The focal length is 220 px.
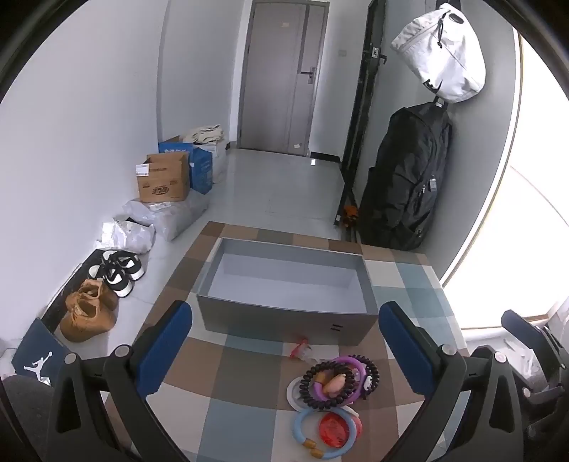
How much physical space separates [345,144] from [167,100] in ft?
6.217

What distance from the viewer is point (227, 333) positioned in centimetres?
22.4

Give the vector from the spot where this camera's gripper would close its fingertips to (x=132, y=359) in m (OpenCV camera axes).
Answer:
(-0.052, 0.006, -0.076)

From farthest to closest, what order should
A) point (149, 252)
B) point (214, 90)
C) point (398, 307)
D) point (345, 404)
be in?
point (214, 90)
point (149, 252)
point (345, 404)
point (398, 307)

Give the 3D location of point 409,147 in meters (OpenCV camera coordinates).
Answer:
(0.299, -0.226, 0.424)

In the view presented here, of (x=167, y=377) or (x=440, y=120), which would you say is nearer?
(x=167, y=377)

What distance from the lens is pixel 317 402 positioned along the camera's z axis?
0.516 ft

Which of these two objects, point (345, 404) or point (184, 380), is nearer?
point (345, 404)

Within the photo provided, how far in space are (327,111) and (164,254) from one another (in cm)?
213.8

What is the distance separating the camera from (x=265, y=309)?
19.2 centimetres

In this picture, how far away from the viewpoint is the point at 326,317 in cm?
19.6

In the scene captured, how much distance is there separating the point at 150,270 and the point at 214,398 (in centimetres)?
81.6

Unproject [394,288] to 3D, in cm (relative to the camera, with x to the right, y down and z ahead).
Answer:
(17.6, 7.2, 31.2)

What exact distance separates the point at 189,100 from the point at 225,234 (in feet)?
4.923

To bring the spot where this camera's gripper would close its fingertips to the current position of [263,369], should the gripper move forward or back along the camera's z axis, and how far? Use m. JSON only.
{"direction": "forward", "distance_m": 0.066}

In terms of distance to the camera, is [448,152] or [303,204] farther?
[303,204]

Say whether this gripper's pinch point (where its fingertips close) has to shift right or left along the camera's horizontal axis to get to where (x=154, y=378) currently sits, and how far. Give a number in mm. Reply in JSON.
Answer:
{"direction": "left", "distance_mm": 47}

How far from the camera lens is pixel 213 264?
231mm

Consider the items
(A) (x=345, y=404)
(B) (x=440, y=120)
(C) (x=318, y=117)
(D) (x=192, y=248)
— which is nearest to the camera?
(A) (x=345, y=404)

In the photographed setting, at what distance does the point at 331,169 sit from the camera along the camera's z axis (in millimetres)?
2143

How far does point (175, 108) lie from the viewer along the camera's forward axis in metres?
1.146

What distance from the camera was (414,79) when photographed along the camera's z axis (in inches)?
22.58

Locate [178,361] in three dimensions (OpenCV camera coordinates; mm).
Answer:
(-110, 124, 186)

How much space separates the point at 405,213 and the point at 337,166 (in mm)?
1950

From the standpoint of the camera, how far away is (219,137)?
1302 millimetres

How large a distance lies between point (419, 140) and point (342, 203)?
2.544 ft

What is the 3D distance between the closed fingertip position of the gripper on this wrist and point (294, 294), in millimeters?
158
